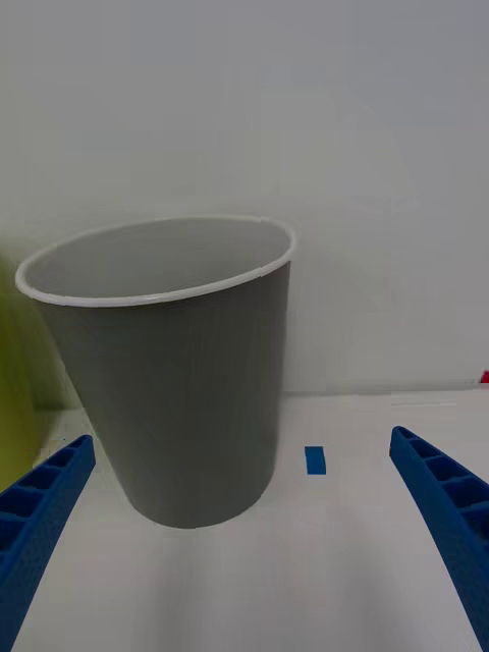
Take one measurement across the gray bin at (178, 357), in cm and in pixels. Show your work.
True size ≈ 27.9 cm
Edge pixels: (155, 220), (155, 521)
Size in the image = 521 - 220 = 301 px
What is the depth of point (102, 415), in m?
0.29
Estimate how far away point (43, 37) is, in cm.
32.1
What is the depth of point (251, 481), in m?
0.35
